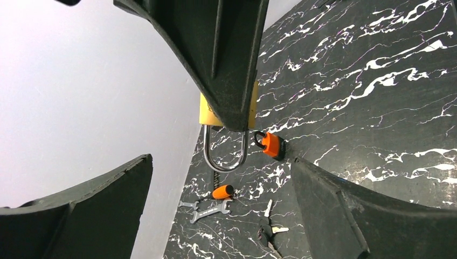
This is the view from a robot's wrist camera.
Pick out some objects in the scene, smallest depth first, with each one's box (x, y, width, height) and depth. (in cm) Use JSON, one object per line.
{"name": "orange padlock", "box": [253, 131, 33, 30], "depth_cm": 43.4}
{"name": "orange screwdriver", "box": [197, 185, 38, 16], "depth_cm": 51.6}
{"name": "metal wrench", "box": [190, 199, 42, 25], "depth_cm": 53.1}

